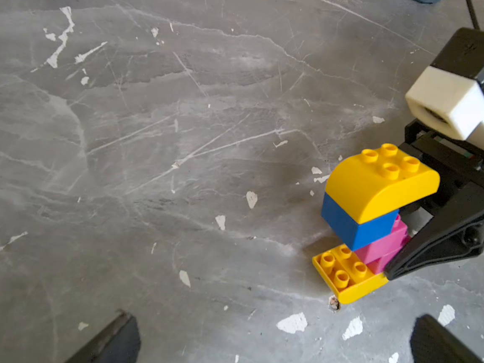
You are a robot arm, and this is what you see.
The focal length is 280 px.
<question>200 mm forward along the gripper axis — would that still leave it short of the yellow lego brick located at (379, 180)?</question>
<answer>nope</answer>
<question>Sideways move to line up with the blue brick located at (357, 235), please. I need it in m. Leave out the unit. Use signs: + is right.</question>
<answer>0.049</answer>
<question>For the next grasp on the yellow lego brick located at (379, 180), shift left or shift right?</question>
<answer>right</answer>
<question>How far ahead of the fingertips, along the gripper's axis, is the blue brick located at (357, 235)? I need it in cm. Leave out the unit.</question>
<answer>6.6</answer>
